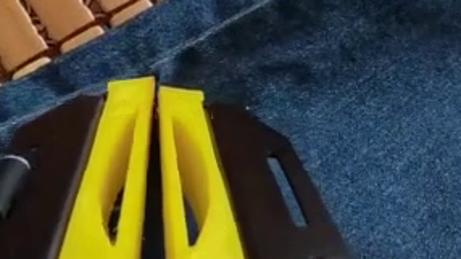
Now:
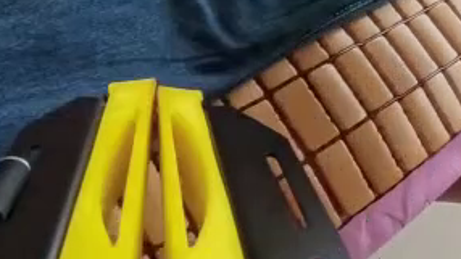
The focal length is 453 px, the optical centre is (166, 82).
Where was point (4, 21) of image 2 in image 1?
out of view
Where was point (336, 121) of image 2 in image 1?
out of view
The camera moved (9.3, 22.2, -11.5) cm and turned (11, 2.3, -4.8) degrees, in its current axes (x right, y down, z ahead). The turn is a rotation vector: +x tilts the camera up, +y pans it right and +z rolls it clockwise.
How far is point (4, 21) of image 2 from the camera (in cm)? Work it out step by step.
Match in image 1: out of view, so can't triangulate
Estimated depth ≈ 22.6 cm
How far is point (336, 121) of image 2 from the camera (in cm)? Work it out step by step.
Match in image 1: out of view, so can't triangulate
Estimated depth ≈ 25.1 cm
